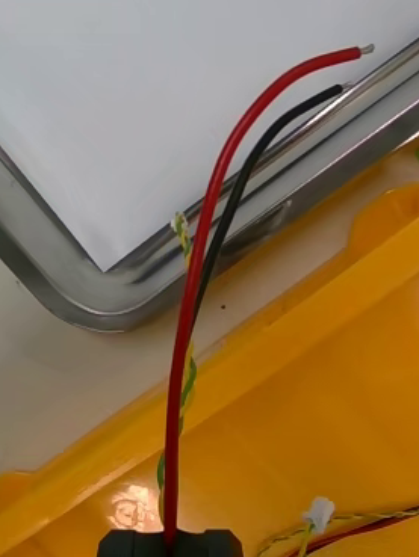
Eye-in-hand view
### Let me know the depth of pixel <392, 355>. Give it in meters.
0.289 m

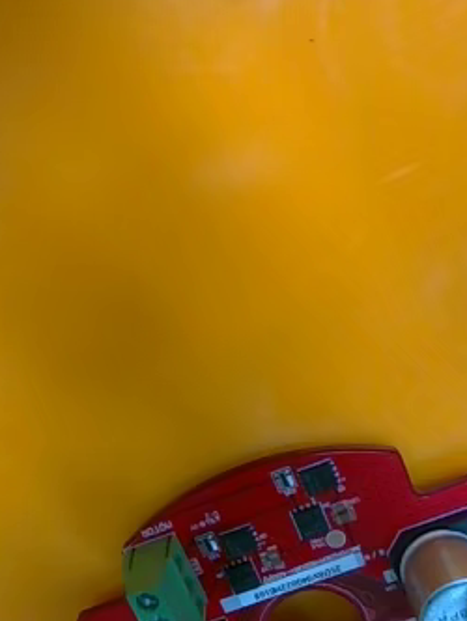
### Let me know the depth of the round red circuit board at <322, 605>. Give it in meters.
0.142 m

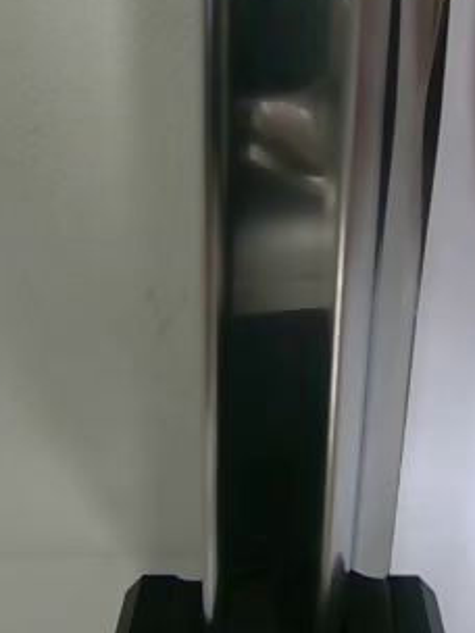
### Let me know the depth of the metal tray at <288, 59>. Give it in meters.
0.061 m

